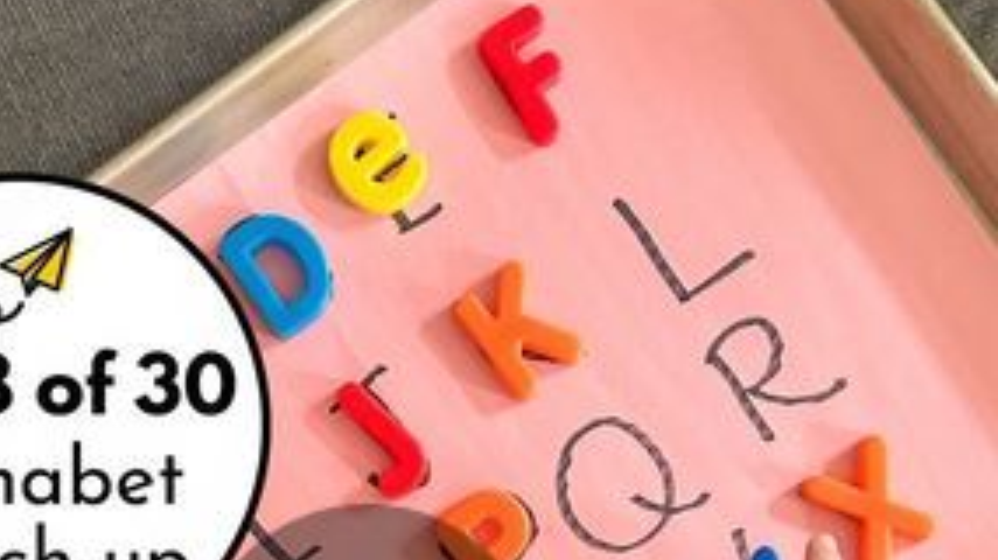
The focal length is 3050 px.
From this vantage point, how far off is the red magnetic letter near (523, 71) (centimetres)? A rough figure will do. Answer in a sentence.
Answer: The range from the camera to the red magnetic letter near (523, 71) is 98 centimetres.
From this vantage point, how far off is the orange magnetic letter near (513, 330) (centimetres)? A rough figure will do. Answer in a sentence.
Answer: The range from the camera to the orange magnetic letter near (513, 330) is 98 centimetres.
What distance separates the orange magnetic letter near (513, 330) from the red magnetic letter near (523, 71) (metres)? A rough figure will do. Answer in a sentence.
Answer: The straight-line distance between the orange magnetic letter near (513, 330) and the red magnetic letter near (523, 71) is 0.08 metres.
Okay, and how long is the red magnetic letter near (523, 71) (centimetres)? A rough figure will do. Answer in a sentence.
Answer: Tip to tip, the red magnetic letter near (523, 71) measures about 4 centimetres.
